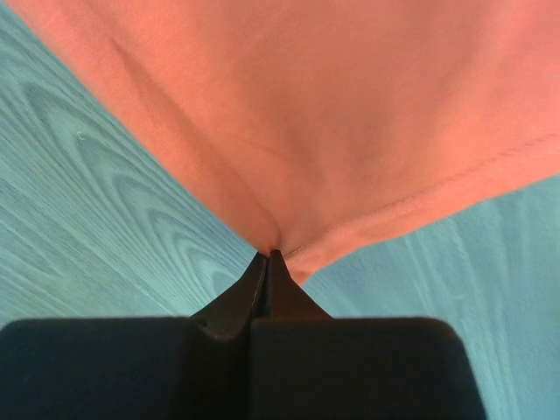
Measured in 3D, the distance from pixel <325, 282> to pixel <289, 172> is 70 mm.
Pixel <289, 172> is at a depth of 133 mm.
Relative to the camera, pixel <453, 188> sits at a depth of 137 mm.
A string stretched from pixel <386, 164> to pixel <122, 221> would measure 114 mm.
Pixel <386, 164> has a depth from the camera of 131 mm.
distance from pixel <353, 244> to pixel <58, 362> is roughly 134 mm
